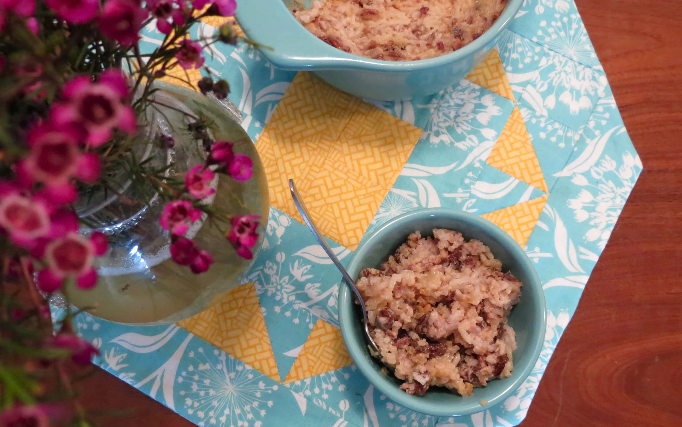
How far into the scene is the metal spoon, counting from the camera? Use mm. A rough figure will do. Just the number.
404

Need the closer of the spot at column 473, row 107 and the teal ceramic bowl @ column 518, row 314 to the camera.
teal ceramic bowl @ column 518, row 314

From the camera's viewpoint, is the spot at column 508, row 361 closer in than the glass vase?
No

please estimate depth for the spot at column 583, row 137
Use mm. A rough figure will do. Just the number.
470

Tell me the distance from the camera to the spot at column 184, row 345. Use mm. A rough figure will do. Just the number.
443

